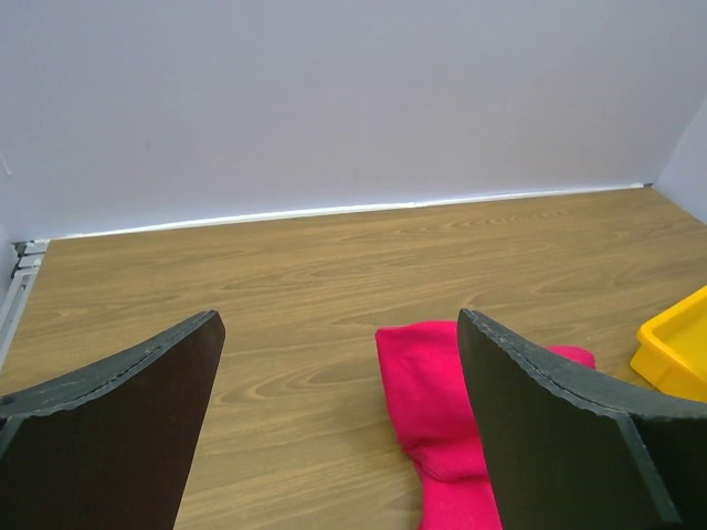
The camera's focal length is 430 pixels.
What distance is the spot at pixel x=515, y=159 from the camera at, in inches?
31
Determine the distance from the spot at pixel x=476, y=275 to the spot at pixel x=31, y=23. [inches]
24
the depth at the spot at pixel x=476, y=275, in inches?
25
